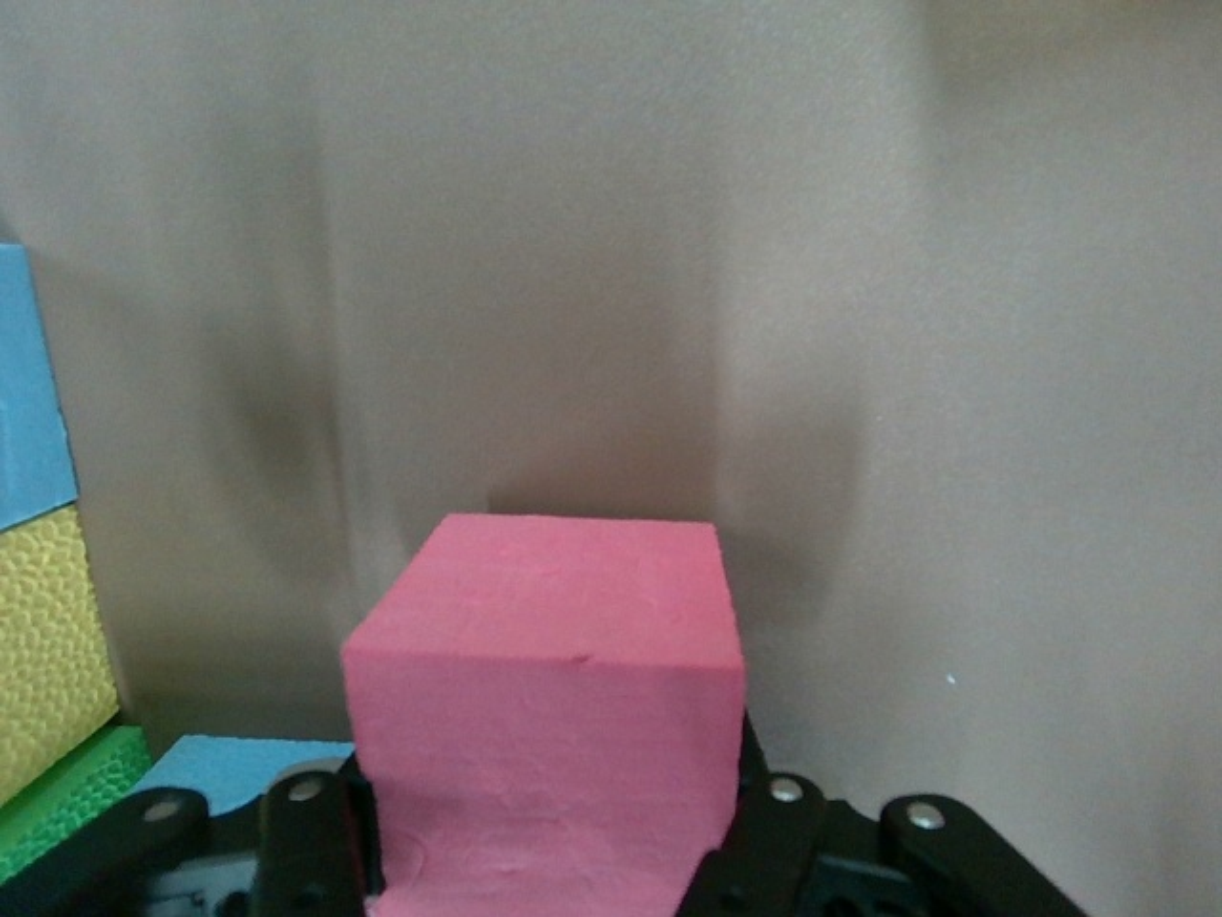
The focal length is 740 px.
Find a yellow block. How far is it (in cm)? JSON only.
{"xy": [58, 686], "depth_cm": 17.9}
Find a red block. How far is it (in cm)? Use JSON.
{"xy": [545, 673], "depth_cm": 10.8}
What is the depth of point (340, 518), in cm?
17.5
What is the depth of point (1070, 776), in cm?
17.5
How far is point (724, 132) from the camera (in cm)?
14.1
